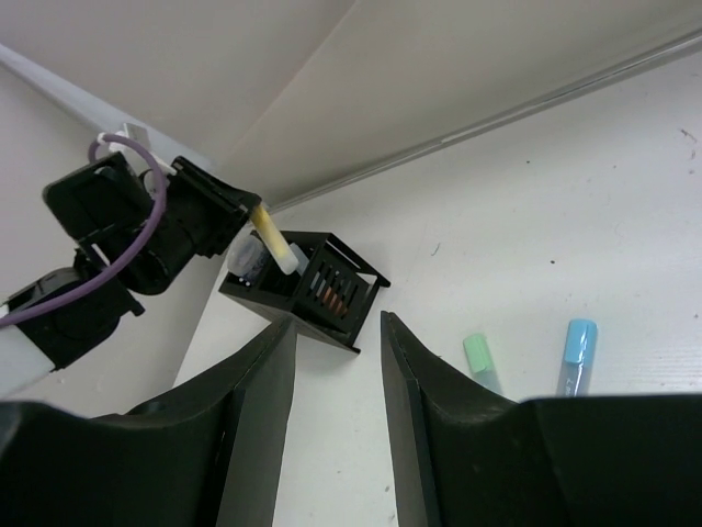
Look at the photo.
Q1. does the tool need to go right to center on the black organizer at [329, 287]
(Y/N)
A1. N

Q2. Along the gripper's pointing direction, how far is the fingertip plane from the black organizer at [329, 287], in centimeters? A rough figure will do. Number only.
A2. 24

